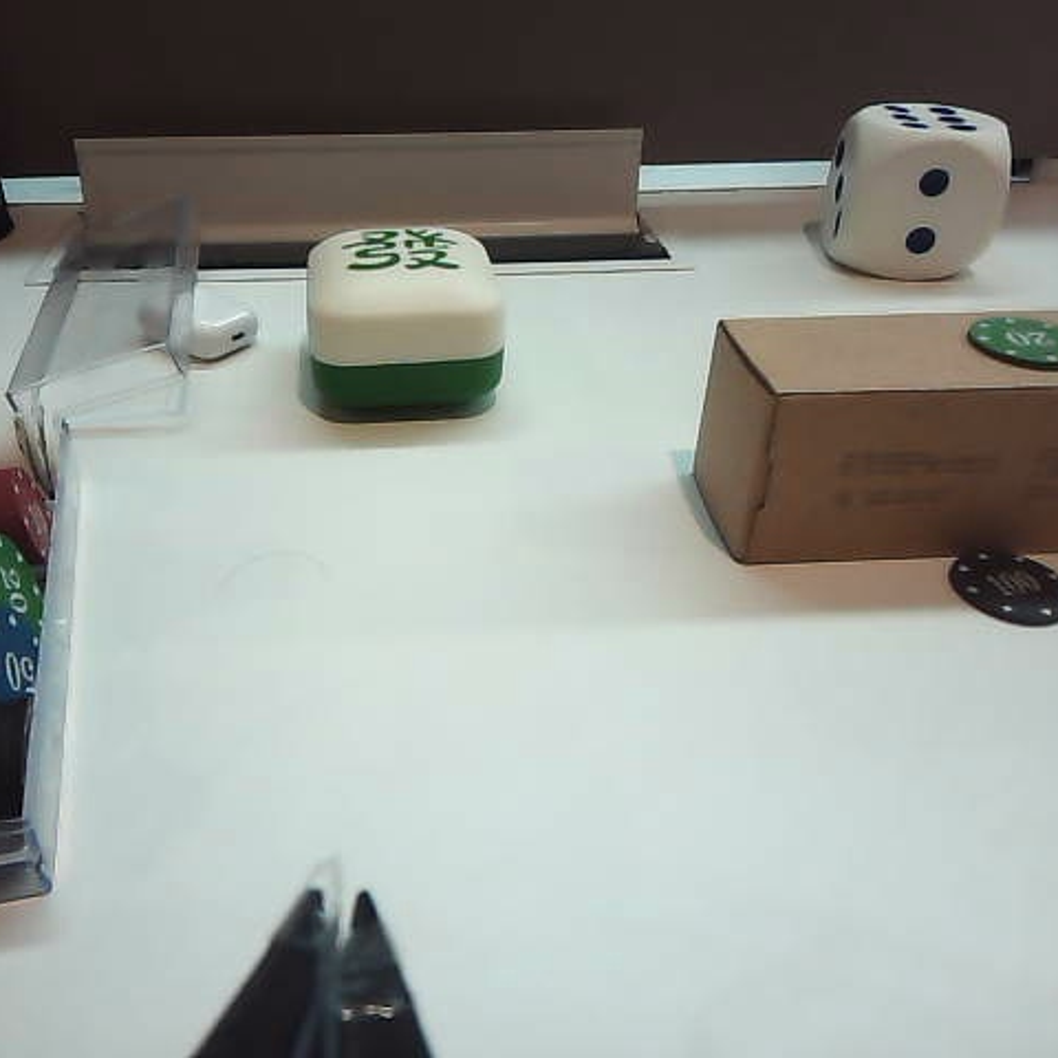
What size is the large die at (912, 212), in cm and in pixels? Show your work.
True size ≈ 9.9 cm
Edges: (903, 279), (928, 104)
Size in pixels = sqrt((928 - 903)^2 + (279 - 104)^2) = 177 px
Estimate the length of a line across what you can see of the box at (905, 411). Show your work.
True size ≈ 8.7 cm
Edges: (902, 317), (910, 557)
Size in pixels = sqrt((910 - 902)^2 + (557 - 317)^2) = 240 px
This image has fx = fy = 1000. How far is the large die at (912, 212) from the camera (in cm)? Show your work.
Distance from the camera = focal length * true size / size in pixels = 1000 * 9.9 / 177 = 55.9 cm
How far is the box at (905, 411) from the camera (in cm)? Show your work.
Distance from the camera = focal length * true size / size in pixels = 1000 * 8.7 / 240 = 36.2 cm
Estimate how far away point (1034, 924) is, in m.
0.239
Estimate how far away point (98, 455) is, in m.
0.421
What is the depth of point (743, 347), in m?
0.352
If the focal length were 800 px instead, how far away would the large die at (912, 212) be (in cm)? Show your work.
Distance from the camera = focal length * true size / size in pixels = 800 * 9.9 / 177 = 44.7 cm
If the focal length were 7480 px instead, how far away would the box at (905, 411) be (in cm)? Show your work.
Distance from the camera = focal length * true size / size in pixels = 7480 * 8.7 / 240 = 271.1 cm
